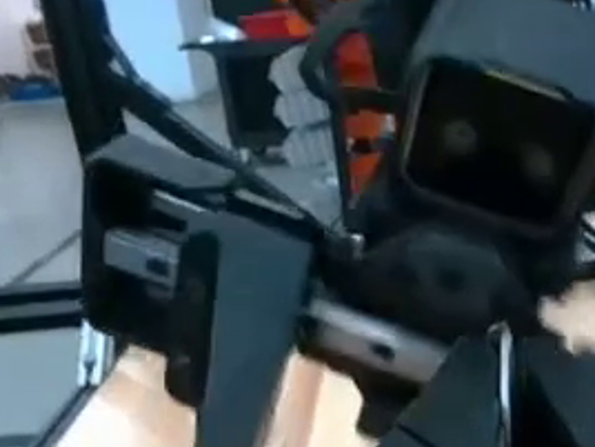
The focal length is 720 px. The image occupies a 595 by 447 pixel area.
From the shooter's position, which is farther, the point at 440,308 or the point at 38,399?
the point at 38,399

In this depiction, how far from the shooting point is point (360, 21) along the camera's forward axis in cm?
24.1

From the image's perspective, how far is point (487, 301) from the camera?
183 millimetres

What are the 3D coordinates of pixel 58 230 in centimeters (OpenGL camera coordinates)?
(-112.2, -3.6, -372.4)

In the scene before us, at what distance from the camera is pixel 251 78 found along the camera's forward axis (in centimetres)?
382.6

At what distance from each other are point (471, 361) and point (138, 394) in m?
0.528

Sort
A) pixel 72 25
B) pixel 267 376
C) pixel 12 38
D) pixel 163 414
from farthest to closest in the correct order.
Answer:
pixel 12 38 → pixel 72 25 → pixel 163 414 → pixel 267 376

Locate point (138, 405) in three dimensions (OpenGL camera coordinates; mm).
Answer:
(-117, -139, -571)

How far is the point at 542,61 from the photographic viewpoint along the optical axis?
16.6 cm

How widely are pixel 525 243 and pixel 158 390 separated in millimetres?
456

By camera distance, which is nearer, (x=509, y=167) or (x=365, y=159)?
(x=509, y=167)

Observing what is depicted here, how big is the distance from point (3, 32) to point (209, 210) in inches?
225.77

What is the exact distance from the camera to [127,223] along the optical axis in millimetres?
207

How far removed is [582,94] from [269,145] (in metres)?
3.765

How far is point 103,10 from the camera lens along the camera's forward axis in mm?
638

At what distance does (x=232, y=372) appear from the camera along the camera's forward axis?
0.517 ft

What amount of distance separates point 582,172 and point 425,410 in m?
0.111

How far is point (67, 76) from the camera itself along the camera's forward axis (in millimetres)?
642

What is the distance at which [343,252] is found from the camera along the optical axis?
0.195 m

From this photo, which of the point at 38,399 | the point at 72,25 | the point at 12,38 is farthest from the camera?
the point at 12,38

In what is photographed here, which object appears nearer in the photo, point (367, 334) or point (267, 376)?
point (267, 376)

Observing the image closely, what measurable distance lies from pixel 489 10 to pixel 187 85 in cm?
512.8

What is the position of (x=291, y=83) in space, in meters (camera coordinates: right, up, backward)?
(-0.007, 0.523, -2.742)
